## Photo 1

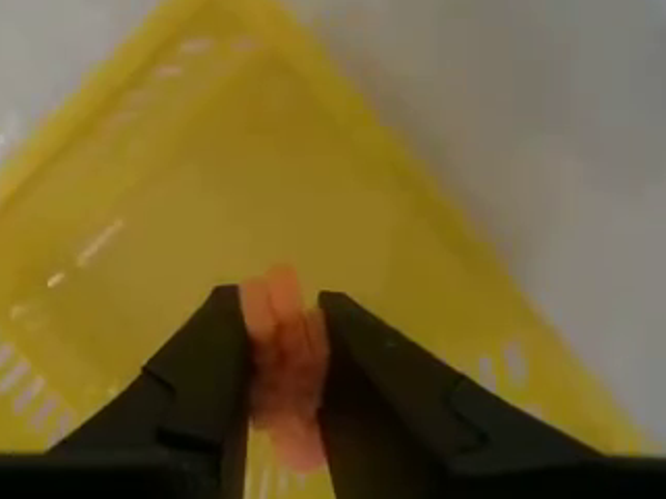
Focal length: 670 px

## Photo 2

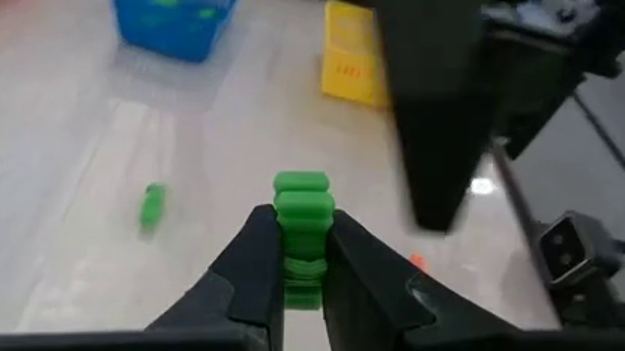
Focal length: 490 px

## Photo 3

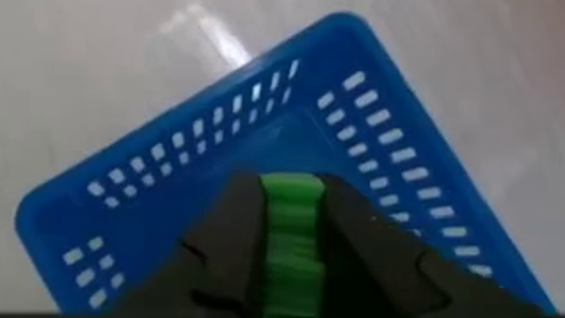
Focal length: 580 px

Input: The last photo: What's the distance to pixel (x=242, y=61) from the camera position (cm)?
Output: 20
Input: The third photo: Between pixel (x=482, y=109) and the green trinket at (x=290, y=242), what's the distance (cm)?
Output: 14
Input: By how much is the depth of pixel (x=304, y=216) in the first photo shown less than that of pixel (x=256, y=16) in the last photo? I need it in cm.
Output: 6
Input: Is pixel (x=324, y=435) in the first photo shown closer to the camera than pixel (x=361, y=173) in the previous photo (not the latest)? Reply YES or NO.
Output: YES
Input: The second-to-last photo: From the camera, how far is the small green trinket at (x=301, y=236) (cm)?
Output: 10
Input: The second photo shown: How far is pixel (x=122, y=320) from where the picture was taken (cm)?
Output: 28
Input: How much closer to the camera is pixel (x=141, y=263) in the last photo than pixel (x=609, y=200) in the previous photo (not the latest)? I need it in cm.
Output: 209
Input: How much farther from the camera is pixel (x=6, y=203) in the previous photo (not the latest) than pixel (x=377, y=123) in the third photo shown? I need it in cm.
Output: 12
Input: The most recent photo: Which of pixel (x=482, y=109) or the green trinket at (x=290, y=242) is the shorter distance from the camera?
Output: green trinket at (x=290, y=242)
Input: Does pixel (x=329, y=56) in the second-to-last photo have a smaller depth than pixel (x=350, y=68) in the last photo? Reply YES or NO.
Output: NO
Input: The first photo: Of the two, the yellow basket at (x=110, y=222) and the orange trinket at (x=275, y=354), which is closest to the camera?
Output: orange trinket
